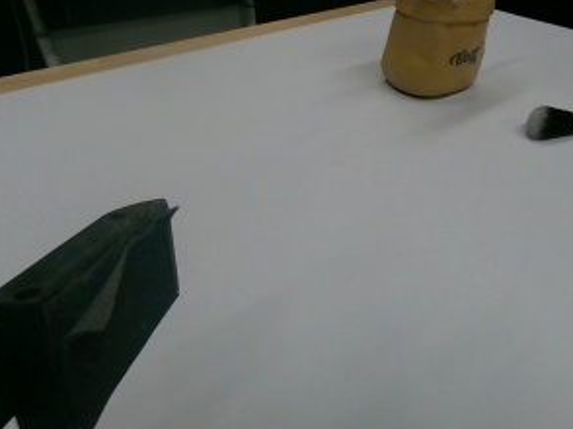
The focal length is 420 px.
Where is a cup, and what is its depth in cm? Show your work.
Location: (435, 41)
Edges: (392, 17), (486, 40)
Apparent span = sqrt((486 - 392)^2 + (40 - 17)^2) = 97 px
Physical span ≈ 7.8 cm
Distance from the camera = focal length * physical span / apparent span = 420 * 7.8 / 97 = 33.8 cm
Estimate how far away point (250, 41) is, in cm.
45.0
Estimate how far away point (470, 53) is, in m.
0.330
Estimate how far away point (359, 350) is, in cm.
16.5
